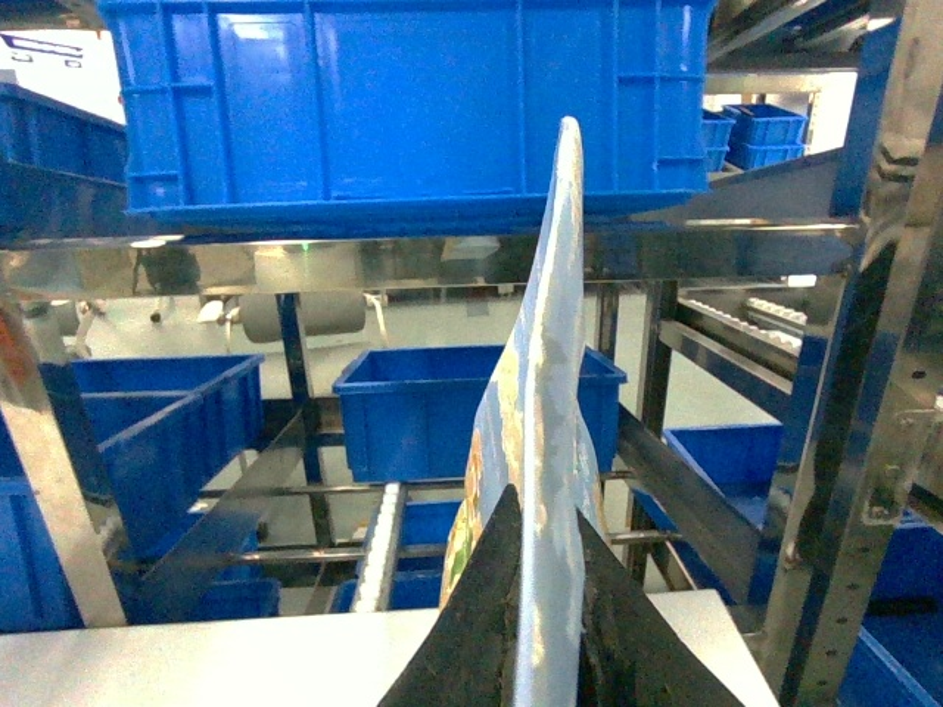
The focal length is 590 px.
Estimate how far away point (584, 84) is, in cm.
40.2
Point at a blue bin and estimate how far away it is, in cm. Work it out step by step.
Location: (276, 114)
Edge pixels: (128, 118), (700, 118)
Span in pixels = 700 − 128 = 572 px
Physical span ≈ 39.4 cm
Distance = focal length × physical span / span in pixels = 590 × 39.4 / 572 = 40.6 cm
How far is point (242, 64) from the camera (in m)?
0.390
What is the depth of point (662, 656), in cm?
6.4
